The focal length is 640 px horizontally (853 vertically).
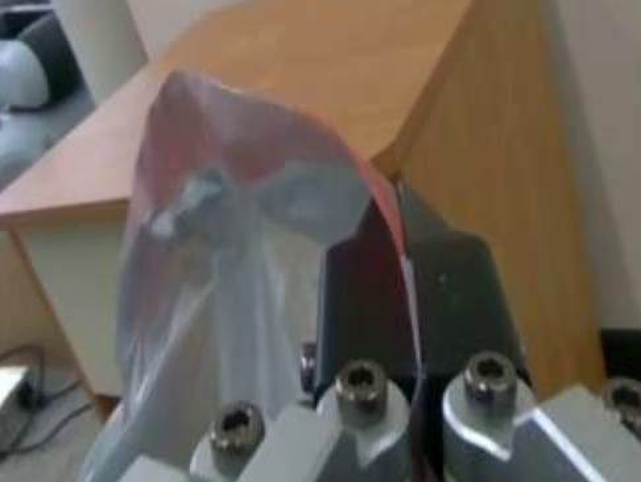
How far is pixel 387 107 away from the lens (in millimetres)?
370

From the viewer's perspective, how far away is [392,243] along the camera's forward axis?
0.409ft

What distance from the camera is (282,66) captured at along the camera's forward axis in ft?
1.658

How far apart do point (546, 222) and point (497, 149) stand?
0.405 ft

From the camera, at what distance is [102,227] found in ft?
1.602

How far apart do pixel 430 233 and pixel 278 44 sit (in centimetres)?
44.5

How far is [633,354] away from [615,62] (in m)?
0.281

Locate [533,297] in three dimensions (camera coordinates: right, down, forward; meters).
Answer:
(0.173, 0.034, 0.523)

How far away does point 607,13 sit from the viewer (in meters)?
0.582

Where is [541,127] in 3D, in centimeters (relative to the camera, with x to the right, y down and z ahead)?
(19.8, -7.6, 56.7)

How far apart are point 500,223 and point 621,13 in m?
0.237

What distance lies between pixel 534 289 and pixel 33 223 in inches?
15.71

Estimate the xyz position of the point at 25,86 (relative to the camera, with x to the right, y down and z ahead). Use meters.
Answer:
(-0.777, -0.309, 1.731)

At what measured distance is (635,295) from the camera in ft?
2.366

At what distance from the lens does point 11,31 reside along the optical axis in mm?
1865

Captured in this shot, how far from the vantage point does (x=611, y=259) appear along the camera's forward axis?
2.334 ft

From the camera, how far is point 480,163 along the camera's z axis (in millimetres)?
442
